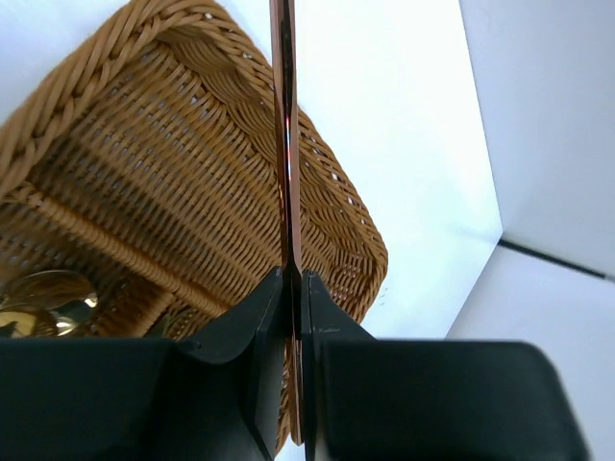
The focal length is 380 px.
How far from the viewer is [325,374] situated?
32 mm

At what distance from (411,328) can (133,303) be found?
476 millimetres

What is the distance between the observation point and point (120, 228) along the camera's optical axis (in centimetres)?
23.2

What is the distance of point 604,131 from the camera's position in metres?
0.445

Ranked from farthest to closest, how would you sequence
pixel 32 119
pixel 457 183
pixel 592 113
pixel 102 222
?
1. pixel 457 183
2. pixel 592 113
3. pixel 102 222
4. pixel 32 119

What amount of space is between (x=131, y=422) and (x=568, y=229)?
76.1 cm

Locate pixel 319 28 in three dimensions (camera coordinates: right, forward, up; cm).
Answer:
(1.0, 29.6, 16.2)

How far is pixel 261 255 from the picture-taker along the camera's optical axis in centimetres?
31.6

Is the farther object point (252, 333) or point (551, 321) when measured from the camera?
point (551, 321)

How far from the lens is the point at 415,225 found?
502mm

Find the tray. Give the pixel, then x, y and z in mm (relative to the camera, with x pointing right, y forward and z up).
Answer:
(144, 182), at (-100, 232, 31)

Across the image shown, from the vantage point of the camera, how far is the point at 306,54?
0.968ft

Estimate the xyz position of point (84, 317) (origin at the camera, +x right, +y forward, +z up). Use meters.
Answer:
(-0.123, 0.206, -0.046)

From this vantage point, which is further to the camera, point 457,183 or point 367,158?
point 457,183

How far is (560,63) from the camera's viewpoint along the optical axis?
410 millimetres

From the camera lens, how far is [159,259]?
25.5 cm

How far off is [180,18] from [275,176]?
145mm

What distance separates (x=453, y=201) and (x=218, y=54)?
0.453 metres
